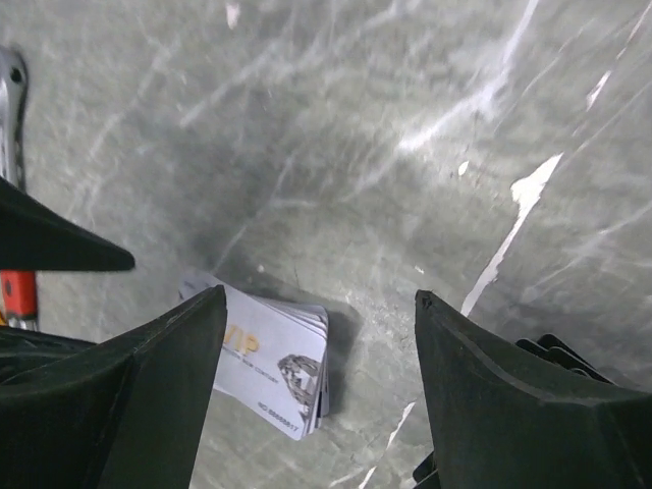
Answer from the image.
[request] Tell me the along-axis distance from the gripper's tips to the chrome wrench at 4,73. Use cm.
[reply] 24.6
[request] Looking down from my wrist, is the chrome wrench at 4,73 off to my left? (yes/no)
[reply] Yes.
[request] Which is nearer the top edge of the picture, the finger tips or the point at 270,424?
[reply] The finger tips.
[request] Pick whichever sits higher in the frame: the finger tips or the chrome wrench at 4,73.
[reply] The chrome wrench at 4,73.
